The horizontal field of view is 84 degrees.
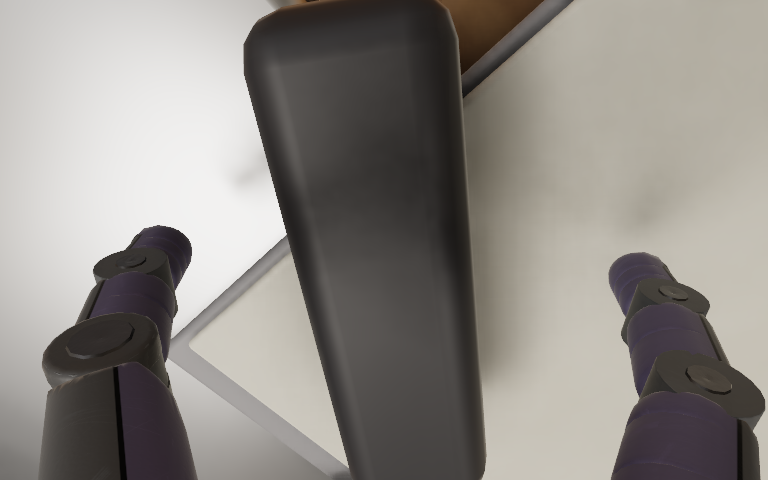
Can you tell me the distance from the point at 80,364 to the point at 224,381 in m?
0.136

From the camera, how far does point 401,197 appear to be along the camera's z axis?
10.0 centimetres

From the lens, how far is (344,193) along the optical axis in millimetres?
100

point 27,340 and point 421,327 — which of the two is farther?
point 27,340

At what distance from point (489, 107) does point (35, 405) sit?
27.1 centimetres

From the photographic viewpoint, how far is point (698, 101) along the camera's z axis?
13.4cm

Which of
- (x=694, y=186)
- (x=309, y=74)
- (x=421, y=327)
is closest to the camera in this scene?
(x=309, y=74)

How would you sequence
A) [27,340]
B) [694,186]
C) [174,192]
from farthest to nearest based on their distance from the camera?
[27,340] → [174,192] → [694,186]

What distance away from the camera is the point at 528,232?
6.13 inches

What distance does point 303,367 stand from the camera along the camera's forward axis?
0.618 ft

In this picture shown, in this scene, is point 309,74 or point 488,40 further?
point 488,40

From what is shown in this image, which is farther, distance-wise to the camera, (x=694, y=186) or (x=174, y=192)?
(x=174, y=192)

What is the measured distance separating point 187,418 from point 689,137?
25.6 cm

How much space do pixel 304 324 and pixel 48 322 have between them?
12.8 cm

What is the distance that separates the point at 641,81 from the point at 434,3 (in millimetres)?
83

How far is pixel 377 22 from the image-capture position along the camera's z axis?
86 millimetres

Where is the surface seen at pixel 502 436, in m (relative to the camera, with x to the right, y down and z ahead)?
(0.056, 0.092, 0.200)

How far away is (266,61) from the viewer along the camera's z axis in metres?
0.090

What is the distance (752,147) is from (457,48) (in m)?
0.114

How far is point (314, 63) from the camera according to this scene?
88 mm

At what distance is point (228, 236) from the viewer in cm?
17.8

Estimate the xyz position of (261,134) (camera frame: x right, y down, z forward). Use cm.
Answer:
(-2.9, -2.5, 10.0)

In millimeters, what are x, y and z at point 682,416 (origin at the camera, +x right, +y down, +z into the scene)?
(50, 30, 72)
